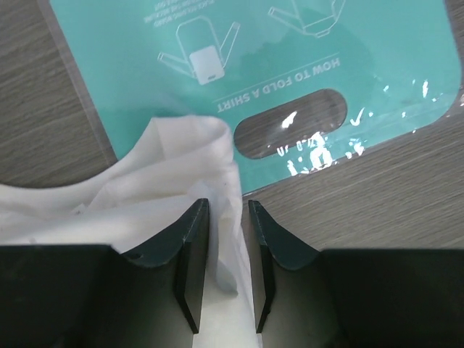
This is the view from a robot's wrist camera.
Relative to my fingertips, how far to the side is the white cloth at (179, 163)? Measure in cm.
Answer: left: 3.2 centimetres
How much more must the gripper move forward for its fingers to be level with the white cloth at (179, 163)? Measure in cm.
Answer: approximately 4.1 centimetres
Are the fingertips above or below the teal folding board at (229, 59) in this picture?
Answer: below
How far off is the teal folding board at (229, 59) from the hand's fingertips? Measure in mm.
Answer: approximately 109 millimetres
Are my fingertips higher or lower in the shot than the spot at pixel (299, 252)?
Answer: higher
